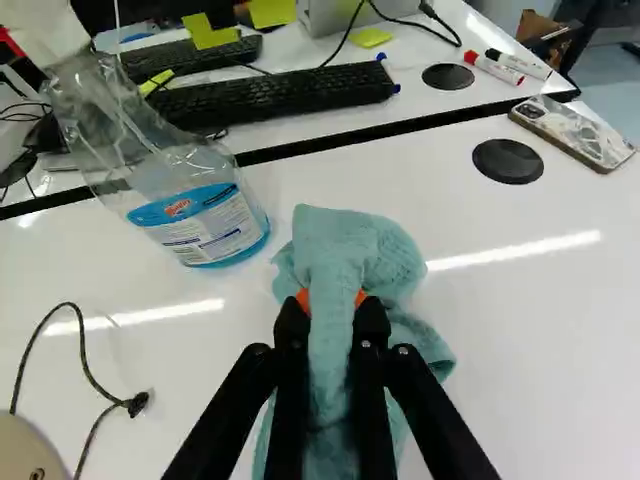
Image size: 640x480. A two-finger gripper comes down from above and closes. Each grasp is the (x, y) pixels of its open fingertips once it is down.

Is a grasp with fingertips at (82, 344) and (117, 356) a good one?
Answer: Yes

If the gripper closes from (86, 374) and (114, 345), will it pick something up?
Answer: Yes

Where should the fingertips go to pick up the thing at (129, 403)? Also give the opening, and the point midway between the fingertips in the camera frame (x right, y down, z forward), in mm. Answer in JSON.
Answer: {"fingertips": [[80, 370], [118, 331]], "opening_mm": 48, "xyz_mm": [-237, 105, 241]}

